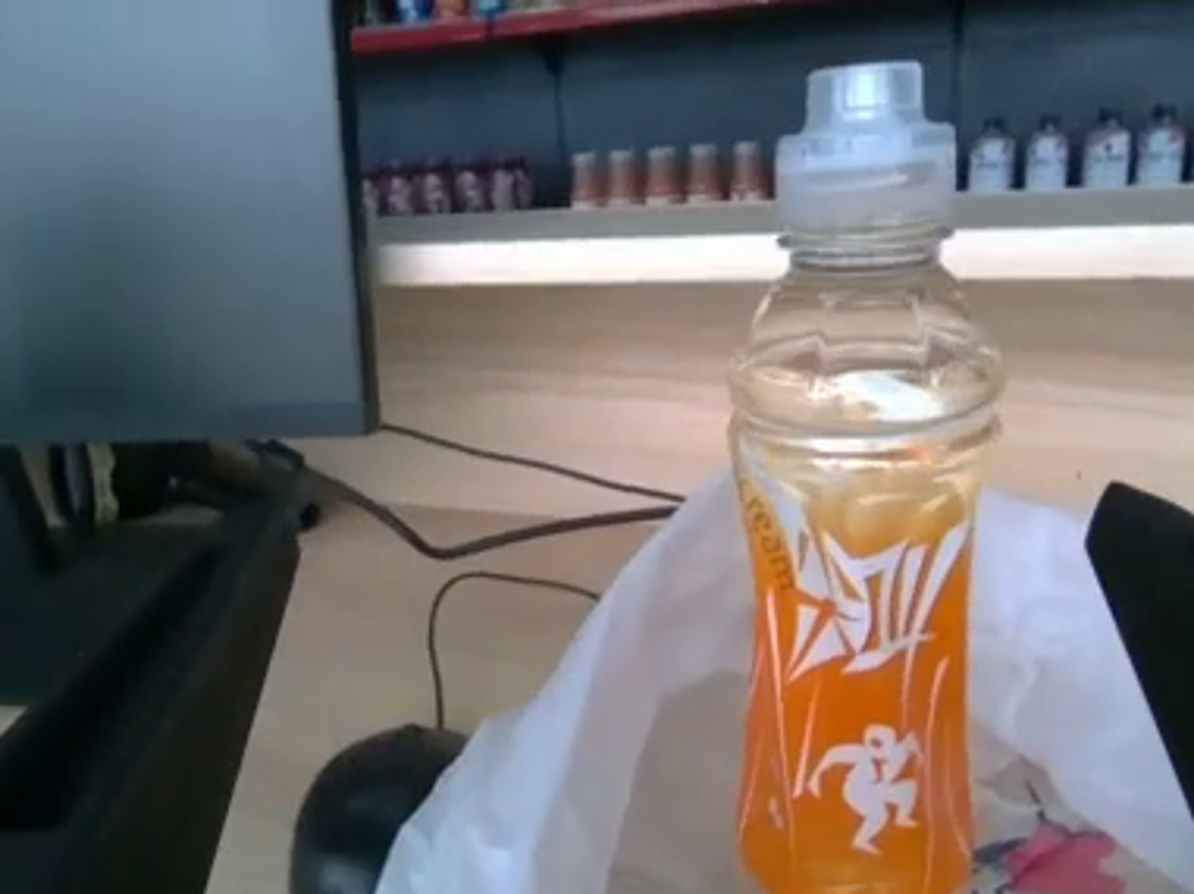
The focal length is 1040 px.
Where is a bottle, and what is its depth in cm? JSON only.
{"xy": [863, 387], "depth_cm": 22.7}
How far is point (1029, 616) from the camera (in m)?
0.35
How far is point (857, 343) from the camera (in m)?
0.23
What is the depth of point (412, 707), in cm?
43.5
